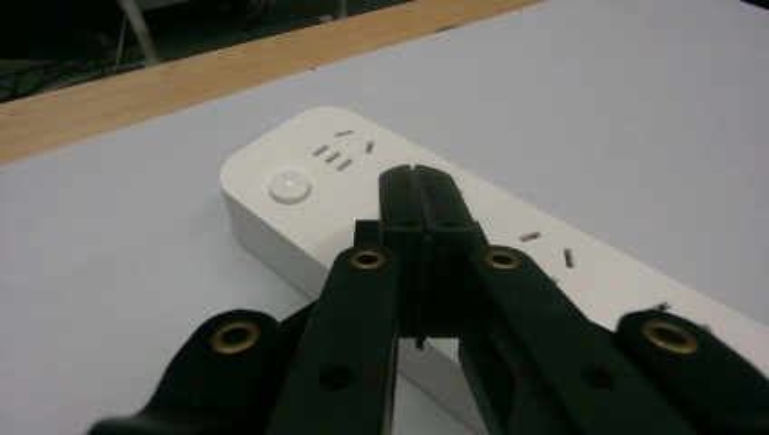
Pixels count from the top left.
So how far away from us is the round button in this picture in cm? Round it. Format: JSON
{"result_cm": 14}

